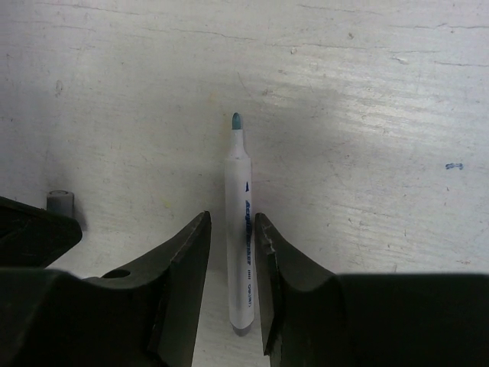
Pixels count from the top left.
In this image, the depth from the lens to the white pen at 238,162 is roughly 137 millimeters.
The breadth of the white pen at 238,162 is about 12 millimeters.
